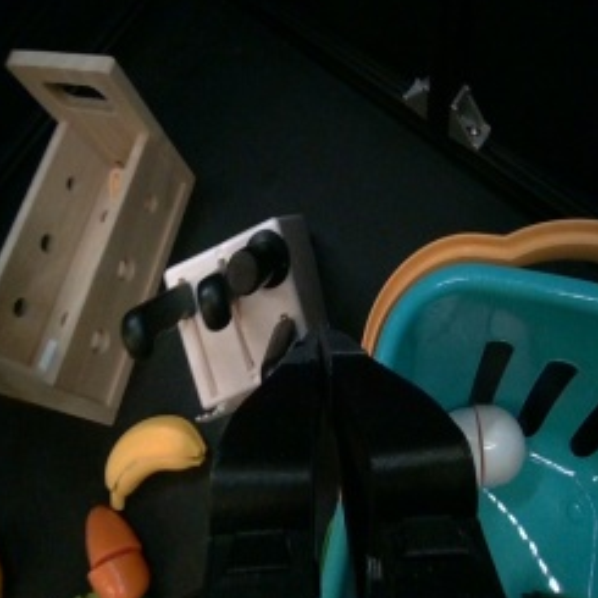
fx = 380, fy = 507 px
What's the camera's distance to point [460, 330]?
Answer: approx. 20.5 cm
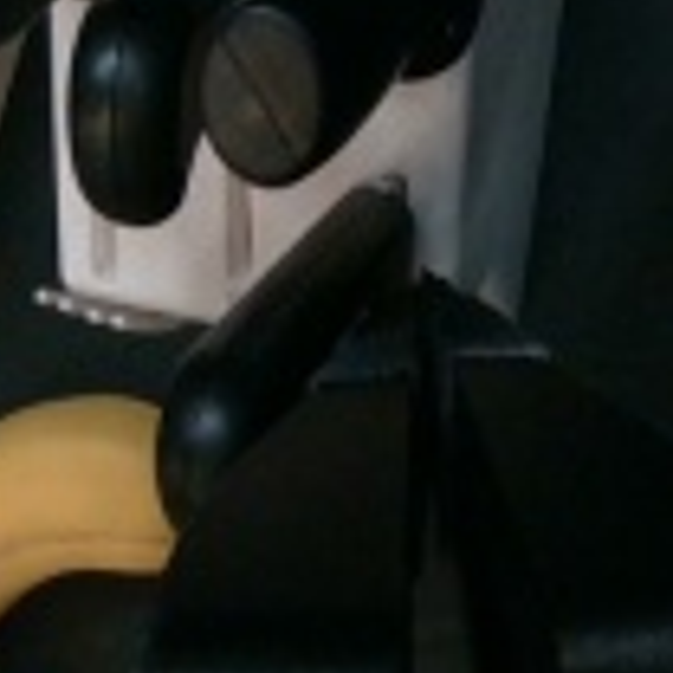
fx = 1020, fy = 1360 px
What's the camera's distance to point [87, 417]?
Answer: approx. 26.5 cm
